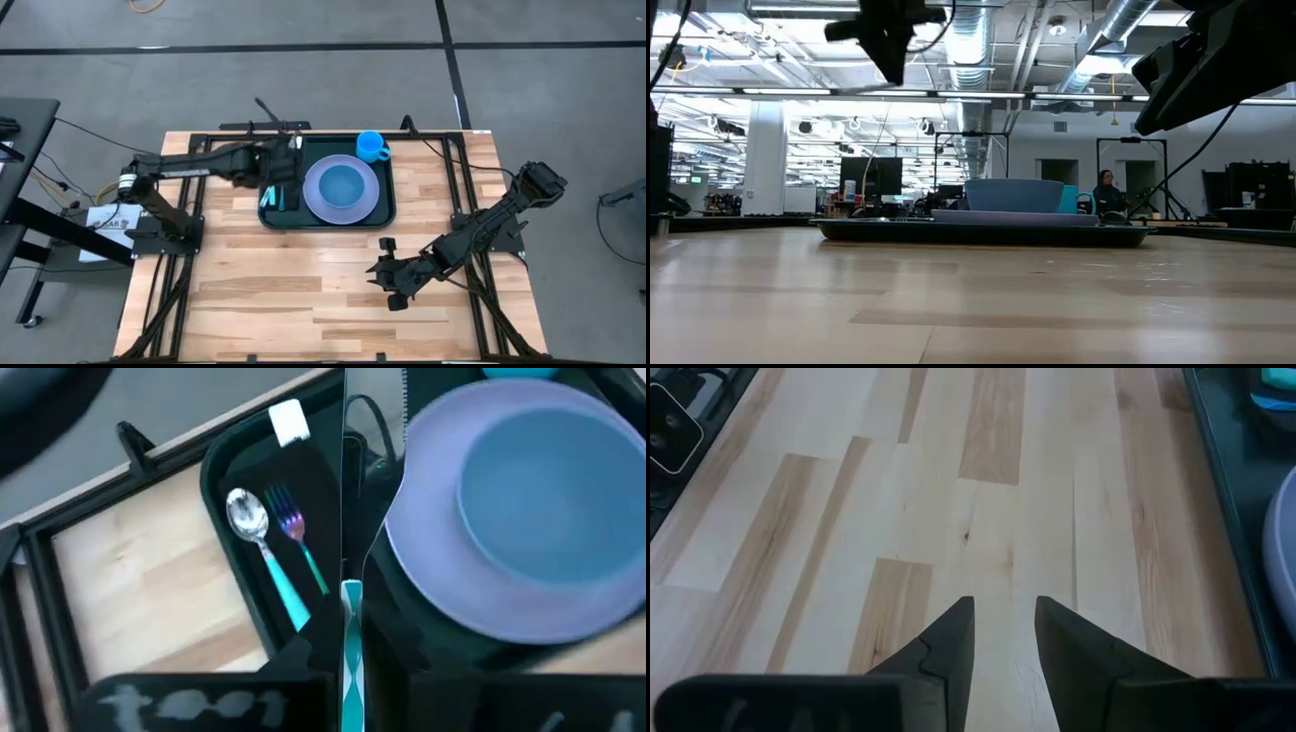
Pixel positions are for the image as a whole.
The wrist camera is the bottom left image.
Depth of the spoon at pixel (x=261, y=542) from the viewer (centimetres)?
I'd estimate 35.4 cm.
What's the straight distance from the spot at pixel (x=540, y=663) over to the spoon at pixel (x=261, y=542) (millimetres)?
roughly 303 mm
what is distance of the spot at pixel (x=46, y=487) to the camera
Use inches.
I'd estimate 16.1 in.
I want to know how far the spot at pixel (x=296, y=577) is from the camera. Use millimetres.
It's about 344 mm away.
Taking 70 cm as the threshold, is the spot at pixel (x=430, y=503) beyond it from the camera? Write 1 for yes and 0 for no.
0
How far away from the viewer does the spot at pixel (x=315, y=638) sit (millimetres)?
Maybe 74 mm.
